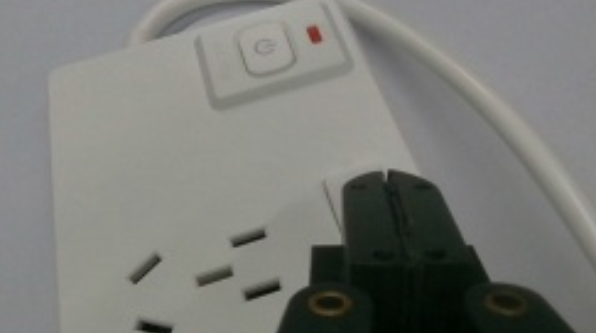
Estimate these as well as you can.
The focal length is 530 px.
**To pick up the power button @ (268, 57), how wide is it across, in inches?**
0.5in.

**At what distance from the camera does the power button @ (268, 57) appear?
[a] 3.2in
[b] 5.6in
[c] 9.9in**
[b]

